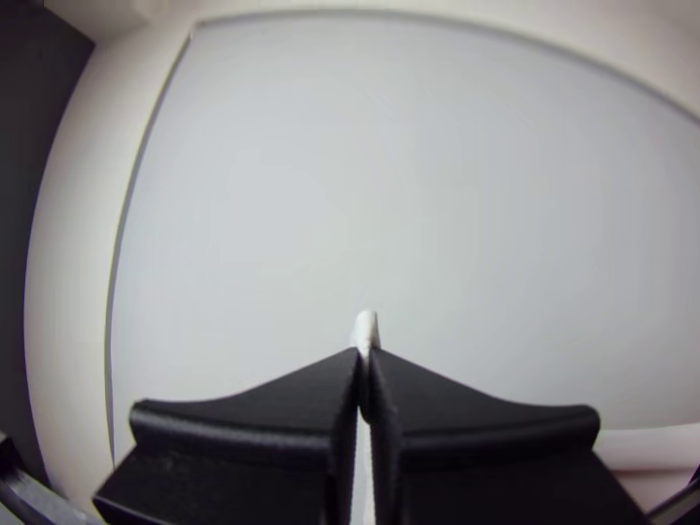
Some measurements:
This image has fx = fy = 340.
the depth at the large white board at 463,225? It's about 54.3 cm away.
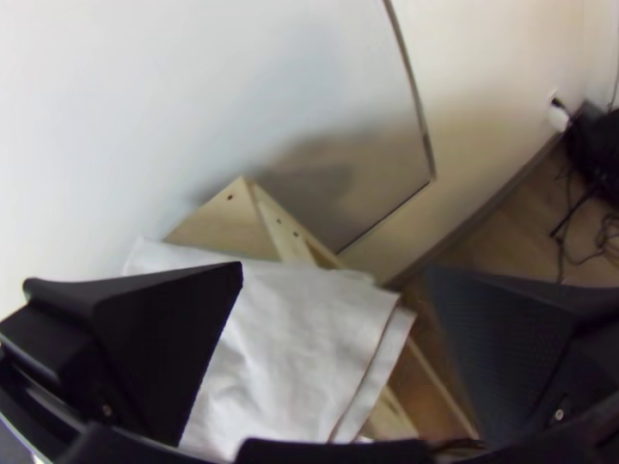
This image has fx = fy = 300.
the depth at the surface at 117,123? It's about 25.7 cm away.
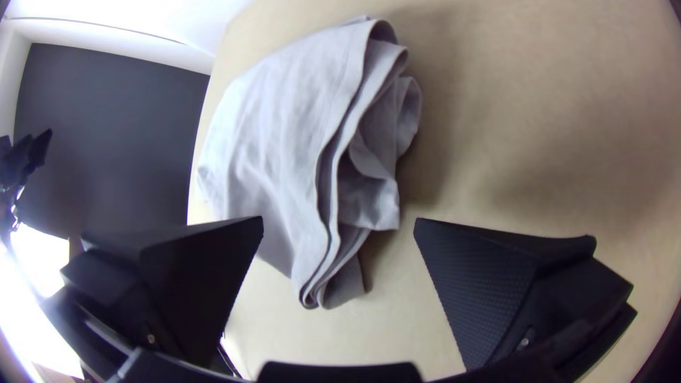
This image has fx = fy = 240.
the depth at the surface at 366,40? It's about 12.3 cm away.
